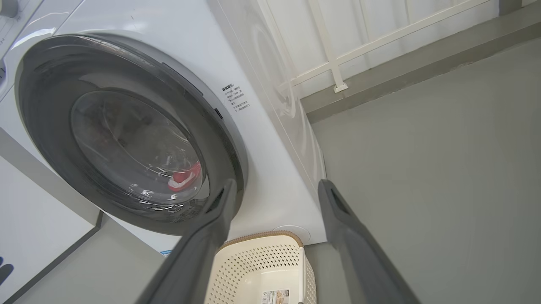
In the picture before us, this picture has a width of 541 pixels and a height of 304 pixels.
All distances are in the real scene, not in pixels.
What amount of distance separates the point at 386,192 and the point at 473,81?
2.050 ft

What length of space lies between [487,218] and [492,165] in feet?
0.542

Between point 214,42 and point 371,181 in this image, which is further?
point 371,181

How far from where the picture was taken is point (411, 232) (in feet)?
1.602

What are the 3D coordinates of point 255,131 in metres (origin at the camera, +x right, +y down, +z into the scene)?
(-0.024, -0.036, 0.387)

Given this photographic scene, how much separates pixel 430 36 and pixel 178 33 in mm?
1276

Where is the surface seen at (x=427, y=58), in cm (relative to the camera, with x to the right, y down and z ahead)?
(75.1, -44.0, 94.5)

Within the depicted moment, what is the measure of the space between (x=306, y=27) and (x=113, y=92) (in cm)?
93.8

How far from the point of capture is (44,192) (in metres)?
1.273

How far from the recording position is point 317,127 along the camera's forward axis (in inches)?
42.46

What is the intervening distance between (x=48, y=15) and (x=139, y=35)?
149mm

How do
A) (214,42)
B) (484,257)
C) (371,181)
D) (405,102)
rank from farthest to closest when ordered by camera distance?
(405,102), (371,181), (484,257), (214,42)

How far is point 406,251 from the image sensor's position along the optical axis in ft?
1.513

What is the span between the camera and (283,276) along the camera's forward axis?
1.860 ft

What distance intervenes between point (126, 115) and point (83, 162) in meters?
0.153

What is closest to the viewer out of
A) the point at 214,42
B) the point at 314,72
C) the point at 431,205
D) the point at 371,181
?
the point at 214,42

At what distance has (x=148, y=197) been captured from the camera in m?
0.554

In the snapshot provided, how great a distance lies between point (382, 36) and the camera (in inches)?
39.21

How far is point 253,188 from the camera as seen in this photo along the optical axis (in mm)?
477

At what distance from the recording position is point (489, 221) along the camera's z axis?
0.419 m

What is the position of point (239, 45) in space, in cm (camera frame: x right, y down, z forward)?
(-5.0, -17.8, 34.6)

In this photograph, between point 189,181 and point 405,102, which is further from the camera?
point 405,102
